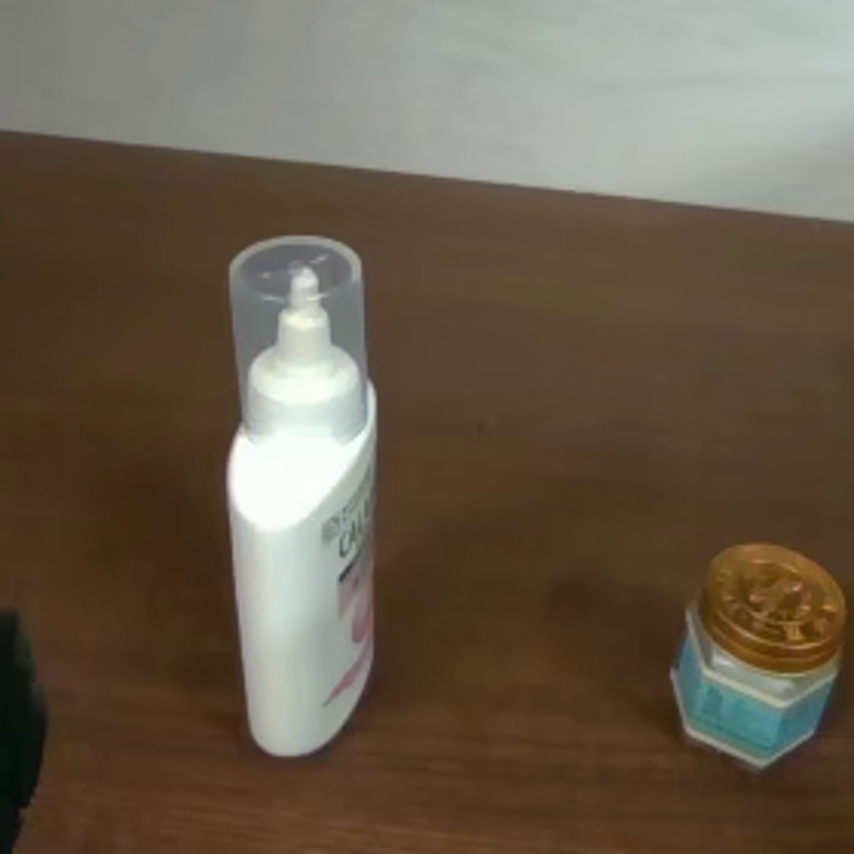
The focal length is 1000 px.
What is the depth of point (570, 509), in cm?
37.0
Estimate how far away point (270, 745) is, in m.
0.27
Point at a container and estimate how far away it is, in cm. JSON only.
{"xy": [754, 671], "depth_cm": 26.3}
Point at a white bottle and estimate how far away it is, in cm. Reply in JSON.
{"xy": [304, 442], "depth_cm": 22.6}
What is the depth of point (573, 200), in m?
0.62
